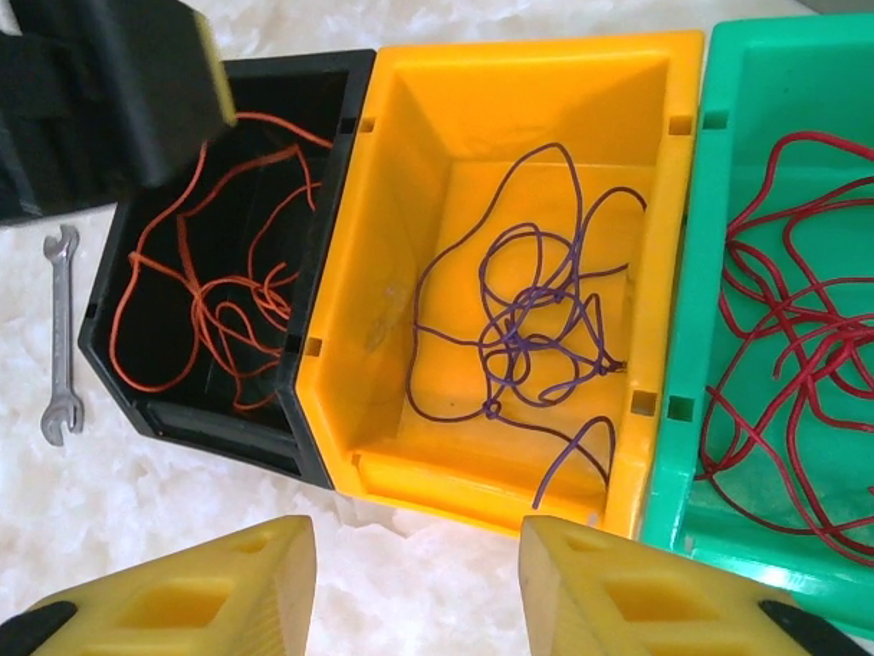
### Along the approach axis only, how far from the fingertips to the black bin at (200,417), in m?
Something like 0.152 m.

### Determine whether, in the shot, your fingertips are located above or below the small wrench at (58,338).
In the shot, the fingertips are below the small wrench at (58,338).

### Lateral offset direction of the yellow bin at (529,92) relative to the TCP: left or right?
Looks like right.

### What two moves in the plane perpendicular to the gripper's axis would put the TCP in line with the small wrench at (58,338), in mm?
Move 234 mm left and 94 mm down.

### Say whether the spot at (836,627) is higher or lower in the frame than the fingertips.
In the frame, the spot at (836,627) appears lower than the fingertips.

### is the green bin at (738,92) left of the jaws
no

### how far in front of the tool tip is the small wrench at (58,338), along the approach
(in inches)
The small wrench at (58,338) is 10.3 in ahead.

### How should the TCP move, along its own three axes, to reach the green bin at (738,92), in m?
In the gripper's frame, the offset from the fingertips to the green bin at (738,92) is 0.099 m right, 0.063 m up and 0.117 m forward.

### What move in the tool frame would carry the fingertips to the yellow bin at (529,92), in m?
The gripper should go 0.045 m right, 0.060 m up and 0.166 m forward.

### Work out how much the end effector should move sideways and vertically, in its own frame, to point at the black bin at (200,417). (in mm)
The alignment correction needed for the black bin at (200,417) in the gripper frame is 100 mm left and 80 mm down.

